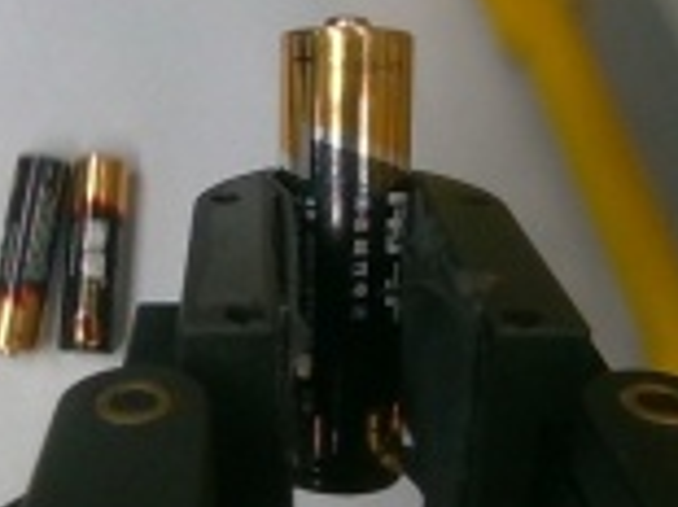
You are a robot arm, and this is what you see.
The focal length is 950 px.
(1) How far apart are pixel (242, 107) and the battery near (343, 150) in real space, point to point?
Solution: It's about 151 mm.
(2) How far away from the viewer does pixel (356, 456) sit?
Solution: It's about 107 mm away.
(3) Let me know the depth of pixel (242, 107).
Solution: About 253 mm.
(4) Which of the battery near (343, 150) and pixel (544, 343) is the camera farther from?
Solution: The battery near (343, 150) sits farther back.
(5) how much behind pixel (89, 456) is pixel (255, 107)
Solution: Approximately 187 mm.
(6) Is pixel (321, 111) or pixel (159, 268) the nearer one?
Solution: It's pixel (321, 111).
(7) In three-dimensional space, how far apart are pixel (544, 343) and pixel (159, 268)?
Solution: I'd say 177 mm.
